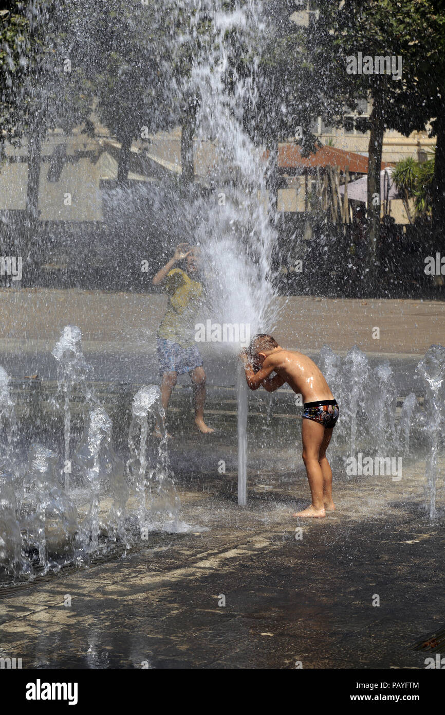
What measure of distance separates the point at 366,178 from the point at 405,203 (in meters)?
2.38

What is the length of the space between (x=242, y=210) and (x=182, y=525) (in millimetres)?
32005

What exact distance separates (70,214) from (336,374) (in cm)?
4597

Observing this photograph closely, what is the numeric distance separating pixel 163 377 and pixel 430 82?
2660 centimetres

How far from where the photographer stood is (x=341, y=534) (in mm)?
10883

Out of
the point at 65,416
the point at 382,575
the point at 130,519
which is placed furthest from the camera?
the point at 65,416

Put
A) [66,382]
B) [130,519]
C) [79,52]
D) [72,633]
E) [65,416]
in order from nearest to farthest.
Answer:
[72,633] < [130,519] < [65,416] < [66,382] < [79,52]

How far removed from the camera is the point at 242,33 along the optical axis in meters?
42.3

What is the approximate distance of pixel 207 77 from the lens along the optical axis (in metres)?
42.5

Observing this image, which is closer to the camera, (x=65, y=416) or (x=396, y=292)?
(x=65, y=416)

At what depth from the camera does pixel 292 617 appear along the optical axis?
26.7 ft

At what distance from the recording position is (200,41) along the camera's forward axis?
127 feet

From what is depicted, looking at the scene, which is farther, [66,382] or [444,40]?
[444,40]

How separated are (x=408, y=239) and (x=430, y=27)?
11.1m

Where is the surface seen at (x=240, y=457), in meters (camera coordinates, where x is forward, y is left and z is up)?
(12.65, -0.12, -0.67)

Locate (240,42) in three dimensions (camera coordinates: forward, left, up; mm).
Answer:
(41344, -389, 6887)

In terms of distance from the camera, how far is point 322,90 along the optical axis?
45.7 meters

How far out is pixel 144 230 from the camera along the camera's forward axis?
5816 centimetres

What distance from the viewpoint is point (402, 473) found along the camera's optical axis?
14.3m

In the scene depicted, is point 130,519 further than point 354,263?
No

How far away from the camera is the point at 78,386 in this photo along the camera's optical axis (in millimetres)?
22187

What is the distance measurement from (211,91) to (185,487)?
3361 cm

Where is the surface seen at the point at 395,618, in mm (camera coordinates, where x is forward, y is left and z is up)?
(8141, -748, -1125)
